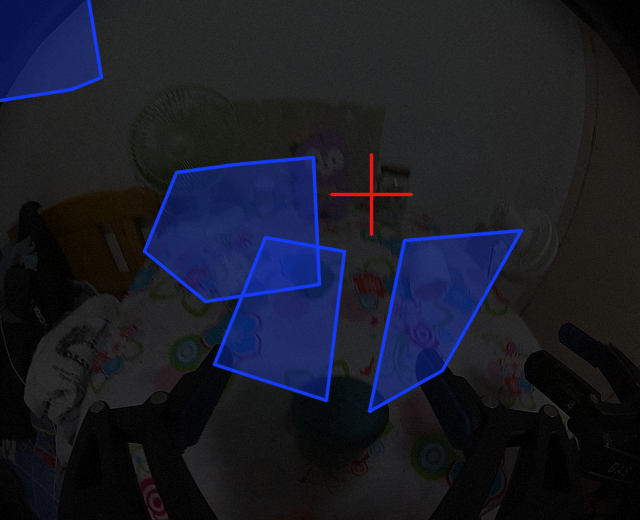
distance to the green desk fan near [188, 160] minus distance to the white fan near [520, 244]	-280 mm
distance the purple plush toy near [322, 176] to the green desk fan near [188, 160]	293 mm
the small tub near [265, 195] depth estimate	579 mm
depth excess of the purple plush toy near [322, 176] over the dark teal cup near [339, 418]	390 mm
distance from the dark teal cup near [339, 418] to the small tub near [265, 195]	556 mm
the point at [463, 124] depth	547 mm
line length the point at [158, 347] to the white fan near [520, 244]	978 mm
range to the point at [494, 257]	691 mm
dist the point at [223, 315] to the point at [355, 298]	197 mm
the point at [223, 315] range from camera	328 mm
